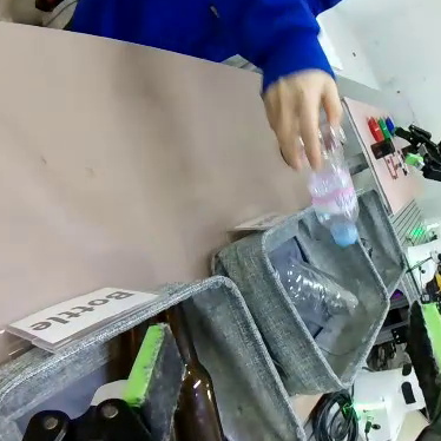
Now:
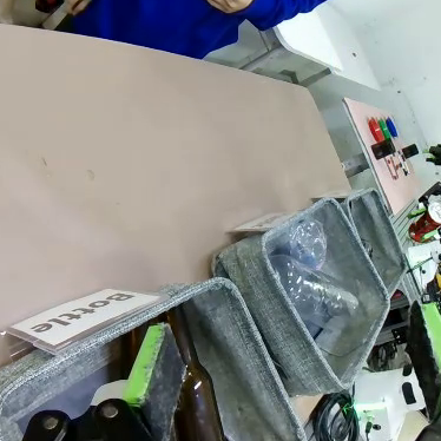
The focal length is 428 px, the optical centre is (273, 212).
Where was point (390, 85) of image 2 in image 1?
[390, 85]
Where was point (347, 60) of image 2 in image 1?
[347, 60]
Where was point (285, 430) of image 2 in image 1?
[285, 430]
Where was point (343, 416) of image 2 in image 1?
[343, 416]
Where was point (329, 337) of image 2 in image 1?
[329, 337]
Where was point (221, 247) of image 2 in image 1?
[220, 245]
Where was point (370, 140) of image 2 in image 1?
[370, 140]
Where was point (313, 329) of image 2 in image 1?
[312, 328]
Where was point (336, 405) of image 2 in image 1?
[336, 404]
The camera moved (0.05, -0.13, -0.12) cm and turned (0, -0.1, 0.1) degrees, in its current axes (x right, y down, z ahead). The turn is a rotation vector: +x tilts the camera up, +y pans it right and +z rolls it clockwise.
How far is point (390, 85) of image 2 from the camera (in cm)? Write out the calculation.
Match in image 1: (390, 85)
Lens distortion: too large to triangulate
Depth ≈ 325.2 cm
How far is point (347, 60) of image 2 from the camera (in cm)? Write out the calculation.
Match in image 1: (347, 60)
Lens distortion: too large to triangulate
Depth ≈ 213.1 cm
